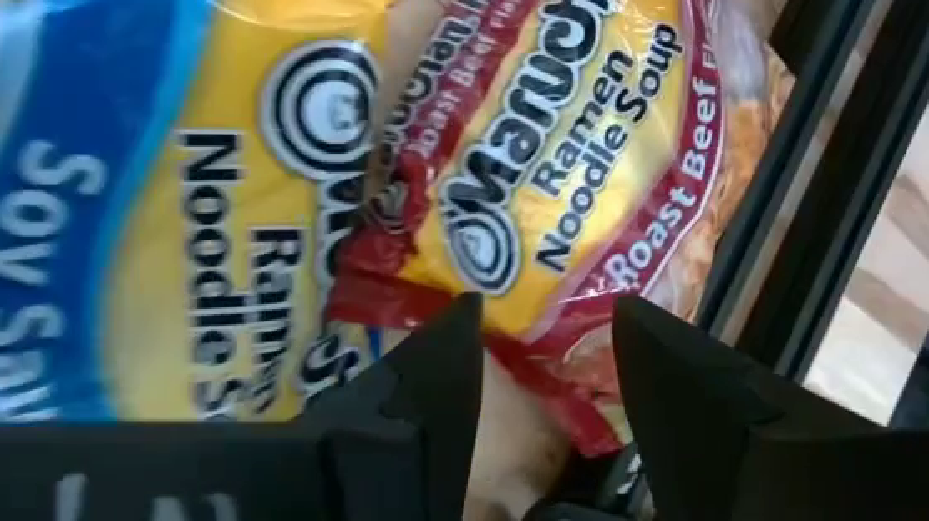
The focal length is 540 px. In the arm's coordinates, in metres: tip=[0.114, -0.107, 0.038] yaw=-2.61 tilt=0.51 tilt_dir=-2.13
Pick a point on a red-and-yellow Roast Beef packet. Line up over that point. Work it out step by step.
Red-and-yellow Roast Beef packet: at (599, 171)
Going straight down, the gripper lands at: (512, 299)
Gap right in the picture ≈ 0.023 m
Gap up in the picture ≈ 0.028 m
Picture right, in the arm's axes = (cos(yaw), sin(yaw)) = (cos(-2.61), sin(-2.61)) = (-0.862, -0.507)
Picture up, in the arm's axes = (-sin(yaw), cos(yaw)) = (0.507, -0.862)
Move = gap right * picture right + gap up * picture up = 0.023 * (-0.862, -0.507) + 0.028 * (0.507, -0.862) = (-0.006, -0.036) m
Target = tip + move = (0.114, -0.107) + (-0.006, -0.036) = (0.108, -0.143) m
Distance to move = sqrt((-0.006)^2 + (-0.036)^2) = 0.036 m
Lined up before the move (within 0.02 m)? 0.036 >= 0.02, so no
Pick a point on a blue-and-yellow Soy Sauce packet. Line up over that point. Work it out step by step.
Blue-and-yellow Soy Sauce packet: at (159, 206)
Going straight down, the gripper lands at: (512, 299)
Gap right in the picture ≈ -0.066 m
Gap up in the picture ≈ 0.024 m
Picture right, in the arm's axes = (cos(yaw), sin(yaw)) = (cos(-2.61), sin(-2.61)) = (-0.862, -0.507)
Picture up, in the arm's axes = (-sin(yaw), cos(yaw)) = (0.507, -0.862)
Move = gap right * picture right + gap up * picture up = -0.066 * (-0.862, -0.507) + 0.024 * (0.507, -0.862) = (0.069, 0.013) m
Target = tip + move = (0.114, -0.107) + (0.069, 0.013) = (0.183, -0.094) m
Distance to move = sqrt(0.069^2 + 0.013^2) = 0.070 m
Lined up before the move (within 0.02 m)? 0.070 >= 0.02, so no
